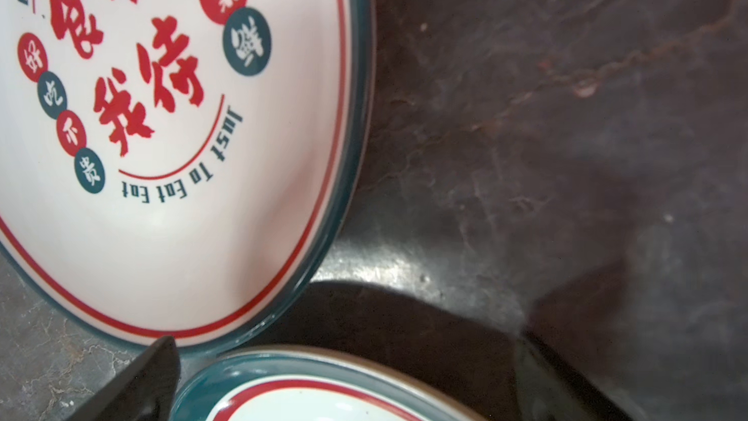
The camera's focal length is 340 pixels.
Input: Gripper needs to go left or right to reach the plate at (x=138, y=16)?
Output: left
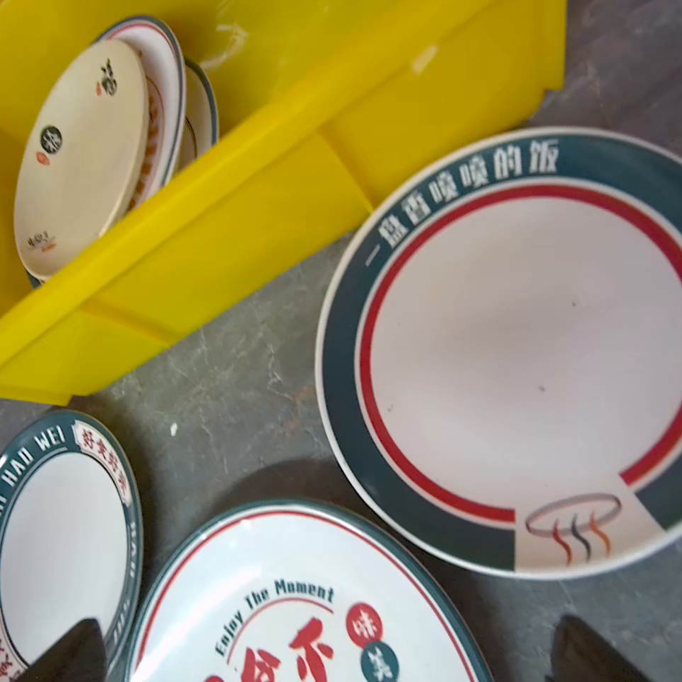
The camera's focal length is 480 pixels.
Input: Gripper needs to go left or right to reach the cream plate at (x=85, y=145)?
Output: left
